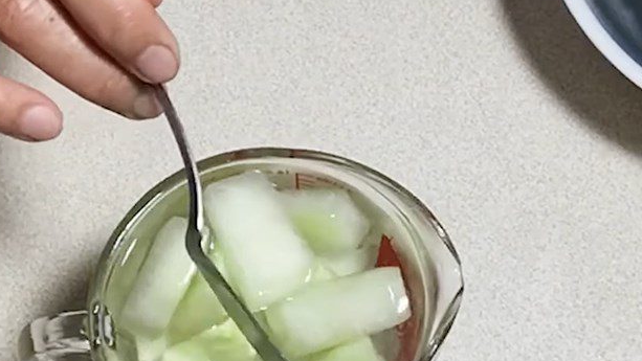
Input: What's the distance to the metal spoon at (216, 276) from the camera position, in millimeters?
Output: 609 millimeters.
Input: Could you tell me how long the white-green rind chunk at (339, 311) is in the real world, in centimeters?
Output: 4.5 centimeters.
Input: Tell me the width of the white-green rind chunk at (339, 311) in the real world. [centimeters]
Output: 2.0 centimeters.
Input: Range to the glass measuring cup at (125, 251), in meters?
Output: 0.650 meters.
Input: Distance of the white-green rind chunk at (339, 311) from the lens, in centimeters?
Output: 61.2 centimeters.
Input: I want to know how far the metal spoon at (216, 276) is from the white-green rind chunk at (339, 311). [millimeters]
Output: 41 millimeters.
